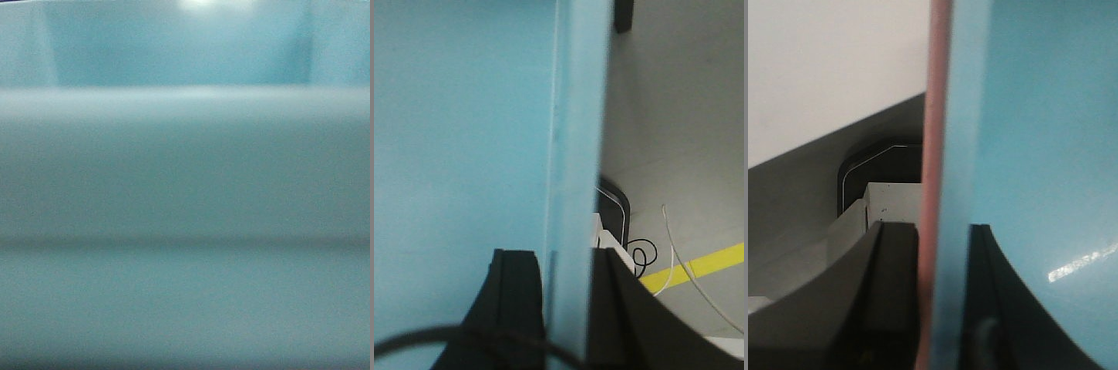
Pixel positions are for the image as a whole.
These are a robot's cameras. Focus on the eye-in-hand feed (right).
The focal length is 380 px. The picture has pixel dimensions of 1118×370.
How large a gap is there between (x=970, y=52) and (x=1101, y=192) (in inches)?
5.68

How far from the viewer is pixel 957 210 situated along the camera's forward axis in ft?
0.266

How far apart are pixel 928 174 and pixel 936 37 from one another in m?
0.031

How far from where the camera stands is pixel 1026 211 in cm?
19.1

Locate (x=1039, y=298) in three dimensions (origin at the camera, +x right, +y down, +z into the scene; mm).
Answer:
(55, 58, 202)

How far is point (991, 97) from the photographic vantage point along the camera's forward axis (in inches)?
6.83

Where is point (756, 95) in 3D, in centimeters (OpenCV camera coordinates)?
(-14.6, -7.4, 31.3)

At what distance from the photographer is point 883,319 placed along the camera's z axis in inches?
3.03

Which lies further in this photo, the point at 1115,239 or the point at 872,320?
the point at 1115,239

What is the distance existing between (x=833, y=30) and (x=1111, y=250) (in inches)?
10.40

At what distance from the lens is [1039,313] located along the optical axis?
0.078m

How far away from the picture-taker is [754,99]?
31.3 centimetres

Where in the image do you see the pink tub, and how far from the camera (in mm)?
[931,115], 89 mm

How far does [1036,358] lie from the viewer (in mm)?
64

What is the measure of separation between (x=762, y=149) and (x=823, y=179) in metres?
0.672

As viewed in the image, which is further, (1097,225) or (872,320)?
(1097,225)

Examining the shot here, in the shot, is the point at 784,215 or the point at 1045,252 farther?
the point at 784,215

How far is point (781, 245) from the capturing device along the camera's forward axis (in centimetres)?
96.4
